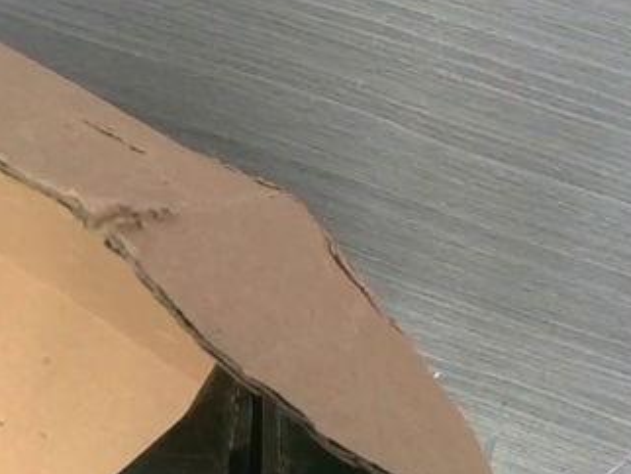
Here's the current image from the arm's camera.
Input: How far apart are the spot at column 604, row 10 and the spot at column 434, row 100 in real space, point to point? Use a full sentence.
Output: A straight line from the spot at column 604, row 10 to the spot at column 434, row 100 would be 9.0cm long.
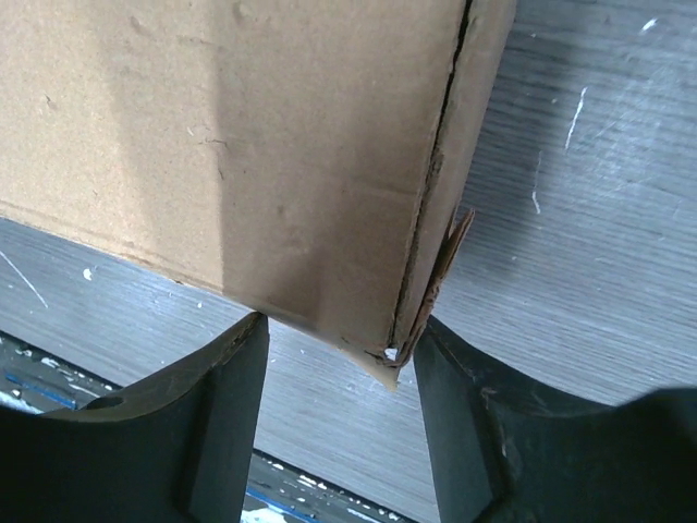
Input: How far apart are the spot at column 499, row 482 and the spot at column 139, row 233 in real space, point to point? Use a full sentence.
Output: A straight line from the spot at column 499, row 482 to the spot at column 139, row 233 would be 12.4cm long.
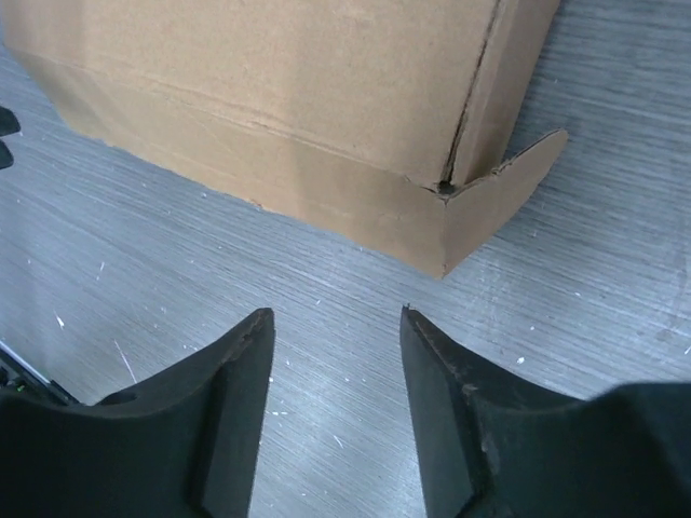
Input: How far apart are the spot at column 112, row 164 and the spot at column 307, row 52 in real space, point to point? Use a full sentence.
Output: A straight line from the spot at column 112, row 164 to the spot at column 307, row 52 would be 23.5cm long.
